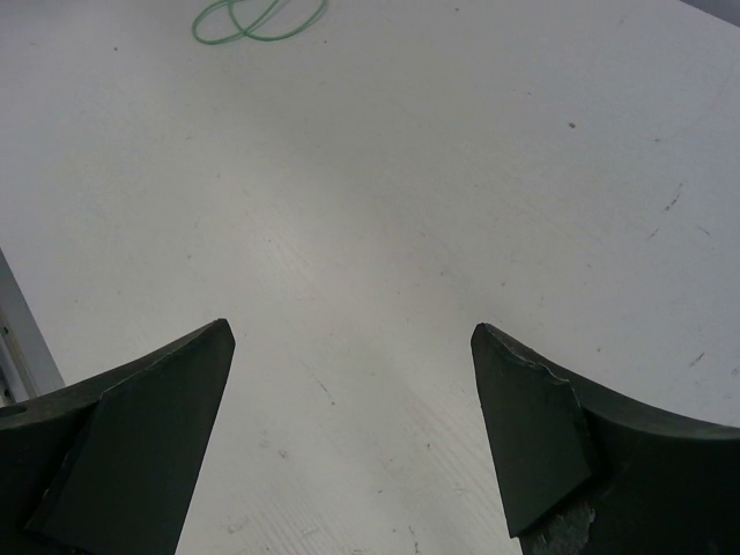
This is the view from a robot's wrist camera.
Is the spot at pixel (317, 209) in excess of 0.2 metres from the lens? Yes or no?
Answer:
Yes.
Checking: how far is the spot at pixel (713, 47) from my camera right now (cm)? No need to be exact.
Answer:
44 centimetres from the camera.
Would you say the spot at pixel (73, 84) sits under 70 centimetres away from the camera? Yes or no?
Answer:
Yes.
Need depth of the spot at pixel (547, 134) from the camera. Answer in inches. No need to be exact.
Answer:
Depth: 16 inches.
